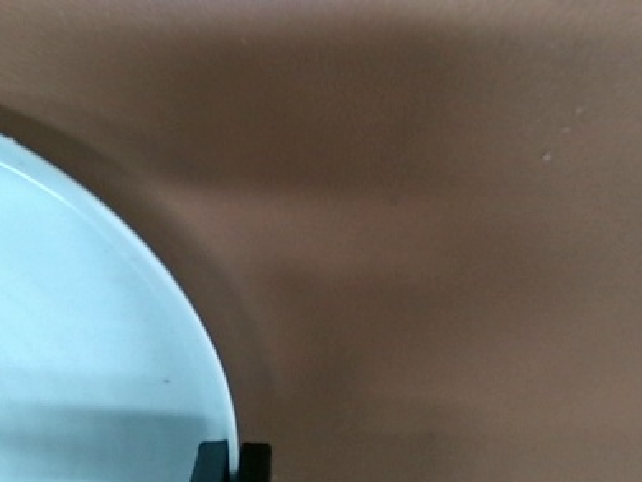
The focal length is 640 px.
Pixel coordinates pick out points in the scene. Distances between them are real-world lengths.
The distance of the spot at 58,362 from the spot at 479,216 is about 10.6 centimeters.
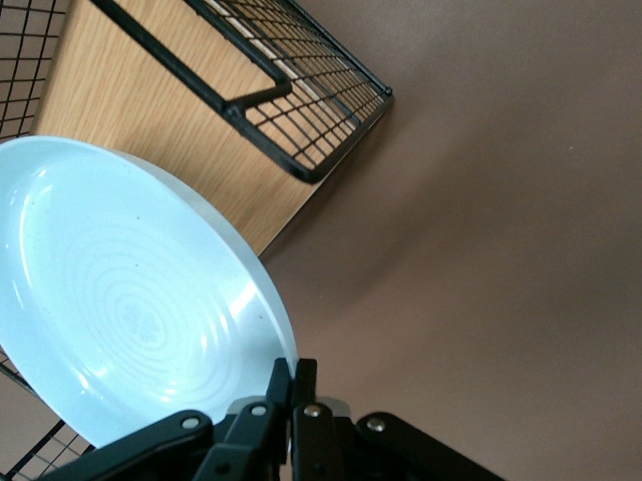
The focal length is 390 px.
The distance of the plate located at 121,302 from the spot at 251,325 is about 7.2 centimeters.
